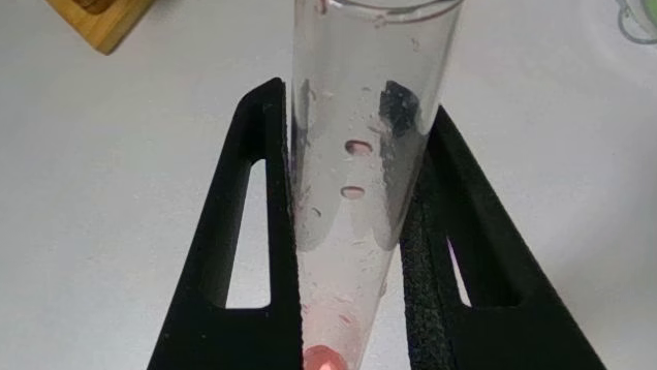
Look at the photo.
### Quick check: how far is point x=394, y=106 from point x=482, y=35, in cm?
22.5 centimetres.

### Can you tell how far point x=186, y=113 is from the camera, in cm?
34.8 centimetres.

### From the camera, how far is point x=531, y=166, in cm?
28.9 centimetres.

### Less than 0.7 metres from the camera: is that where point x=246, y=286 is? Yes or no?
Yes.

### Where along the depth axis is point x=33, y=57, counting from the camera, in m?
0.389 metres.

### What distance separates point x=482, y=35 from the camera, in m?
0.304 metres.

